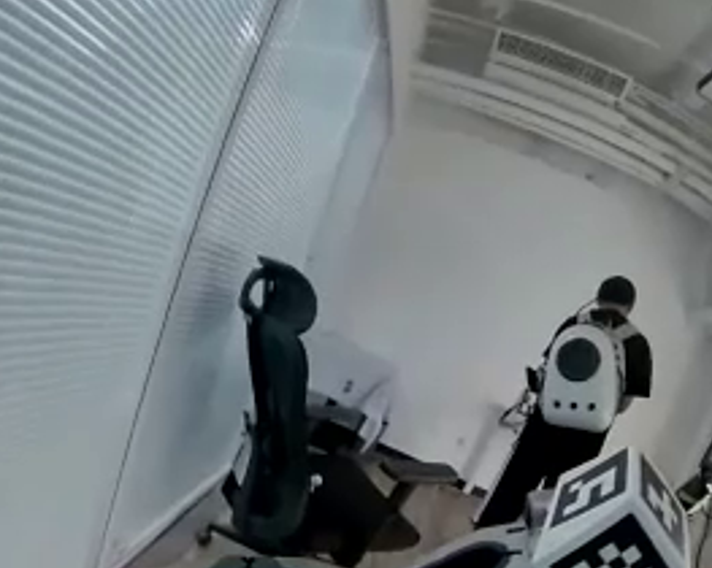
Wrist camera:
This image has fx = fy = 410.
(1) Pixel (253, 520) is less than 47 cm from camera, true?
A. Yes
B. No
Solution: B. No
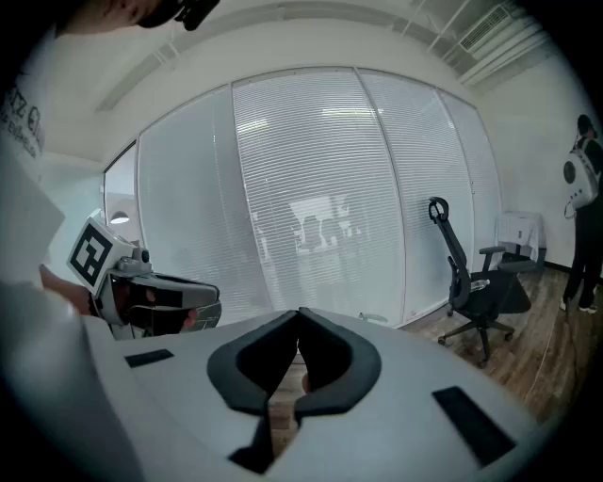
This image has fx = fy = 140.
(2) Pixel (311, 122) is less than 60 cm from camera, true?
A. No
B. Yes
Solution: A. No
